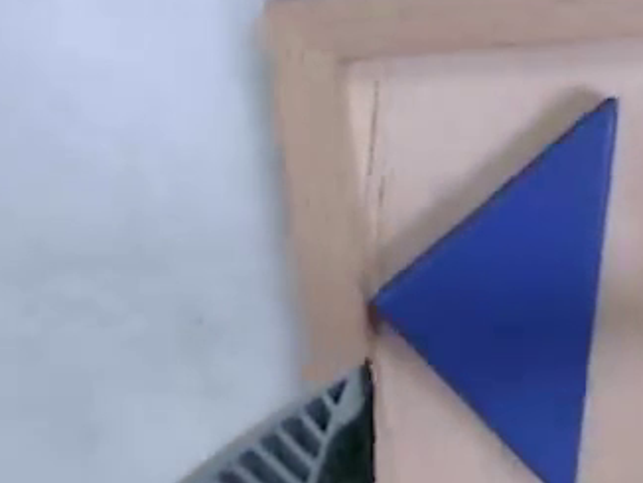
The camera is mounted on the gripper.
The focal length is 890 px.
<question>Say the depth of pixel column 590, row 478. (Unit: m) Answer in a sentence.</question>
<answer>The scene depth at pixel column 590, row 478 is 0.158 meters.</answer>
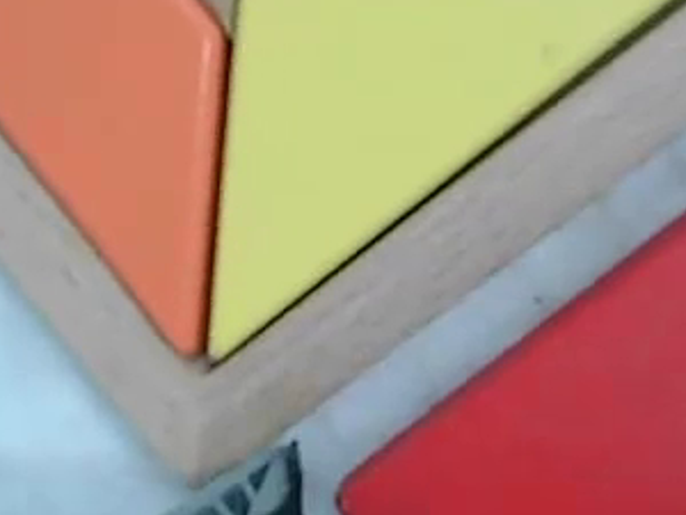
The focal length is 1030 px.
<question>Say the depth of the square wooden tray @ column 540, row 197. (Unit: m) Answer in a sentence.</question>
<answer>The scene depth at the square wooden tray @ column 540, row 197 is 0.110 meters.</answer>
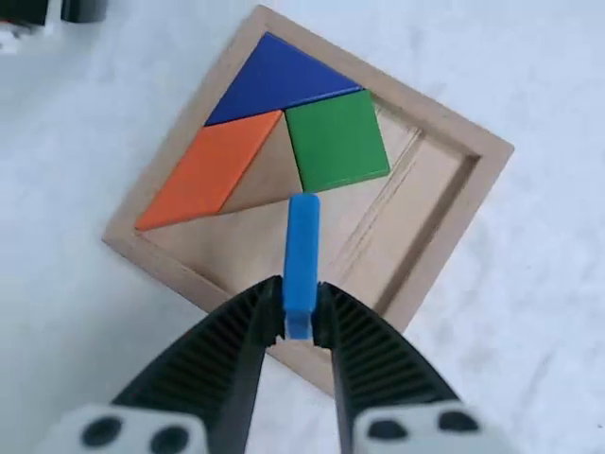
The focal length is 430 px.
<question>Say the depth of the orange parallelogram @ column 213, row 176. (Unit: m) Answer in a sentence.</question>
<answer>The scene depth at the orange parallelogram @ column 213, row 176 is 0.182 meters.</answer>
